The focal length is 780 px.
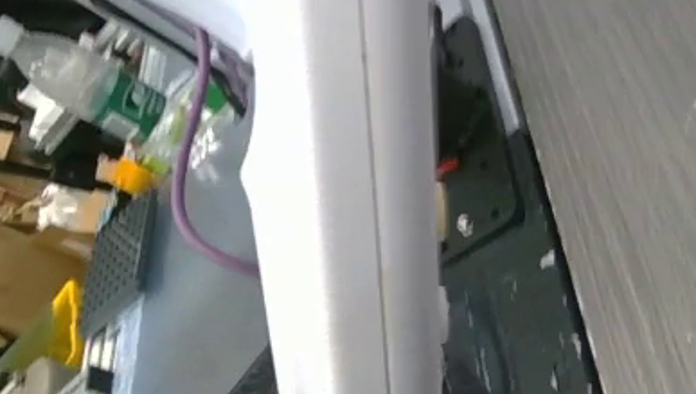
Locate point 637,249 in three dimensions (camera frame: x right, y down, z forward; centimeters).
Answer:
(14.4, 2.6, 37.6)

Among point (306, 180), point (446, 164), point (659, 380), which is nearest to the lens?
point (306, 180)

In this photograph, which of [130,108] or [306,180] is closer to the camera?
[306,180]

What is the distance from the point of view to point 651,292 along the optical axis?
0.359 metres

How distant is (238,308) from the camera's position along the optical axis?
664 millimetres

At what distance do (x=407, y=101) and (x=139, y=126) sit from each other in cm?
76.6

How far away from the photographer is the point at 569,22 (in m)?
0.496

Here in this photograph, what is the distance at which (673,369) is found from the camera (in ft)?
1.088

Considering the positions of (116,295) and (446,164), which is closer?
(446,164)

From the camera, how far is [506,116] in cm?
50.0

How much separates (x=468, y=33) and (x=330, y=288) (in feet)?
1.676

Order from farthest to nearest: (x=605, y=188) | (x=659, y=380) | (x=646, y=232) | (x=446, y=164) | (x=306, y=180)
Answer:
1. (x=446, y=164)
2. (x=605, y=188)
3. (x=646, y=232)
4. (x=659, y=380)
5. (x=306, y=180)

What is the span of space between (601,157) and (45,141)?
1.111m

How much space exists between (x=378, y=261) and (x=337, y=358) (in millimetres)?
12

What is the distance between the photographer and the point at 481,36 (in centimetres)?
56.2

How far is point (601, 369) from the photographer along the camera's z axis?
1.180 feet

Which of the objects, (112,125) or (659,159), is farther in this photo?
(112,125)

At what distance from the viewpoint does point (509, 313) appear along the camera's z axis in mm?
421

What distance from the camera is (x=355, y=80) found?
78 millimetres

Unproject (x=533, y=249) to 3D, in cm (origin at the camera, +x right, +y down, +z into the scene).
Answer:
(10.4, 2.9, 42.9)

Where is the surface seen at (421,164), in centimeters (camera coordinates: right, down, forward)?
(0.8, -0.3, 8.2)

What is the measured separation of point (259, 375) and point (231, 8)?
32.6 centimetres

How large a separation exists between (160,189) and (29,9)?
229 millimetres
